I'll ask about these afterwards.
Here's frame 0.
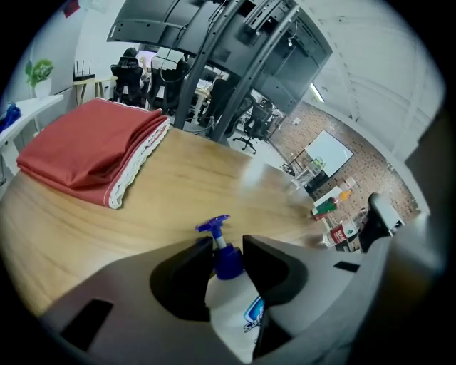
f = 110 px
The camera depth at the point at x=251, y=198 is 26.0 centimeters.
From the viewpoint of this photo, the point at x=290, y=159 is 418.3 centimeters away.
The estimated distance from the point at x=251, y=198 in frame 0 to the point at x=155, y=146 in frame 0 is 25.6 centimeters.
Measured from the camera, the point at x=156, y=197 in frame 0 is 14.6 centimeters away.
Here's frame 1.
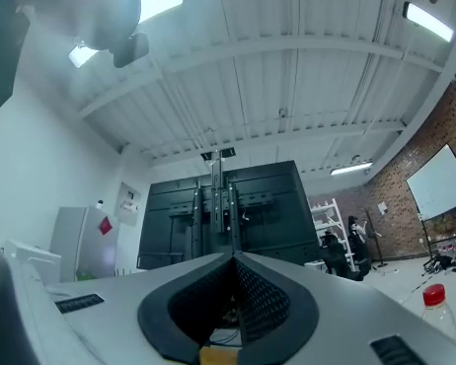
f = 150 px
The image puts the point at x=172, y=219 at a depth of 107.5 centimeters.
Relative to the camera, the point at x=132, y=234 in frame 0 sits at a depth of 9.8 centimeters.
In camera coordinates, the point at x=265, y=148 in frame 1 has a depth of 300.6 centimeters.
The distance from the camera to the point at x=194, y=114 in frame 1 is 219.0 centimeters.
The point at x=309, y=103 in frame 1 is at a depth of 205.7 centimeters.
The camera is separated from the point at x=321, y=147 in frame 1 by 305.6 centimeters.
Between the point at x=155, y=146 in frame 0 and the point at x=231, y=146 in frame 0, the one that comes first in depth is the point at x=155, y=146 in frame 0.
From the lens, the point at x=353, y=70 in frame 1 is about 145.9 centimeters away.
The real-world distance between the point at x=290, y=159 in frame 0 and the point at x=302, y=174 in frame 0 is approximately 444.4 centimeters.
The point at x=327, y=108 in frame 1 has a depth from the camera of 212.2 centimeters.
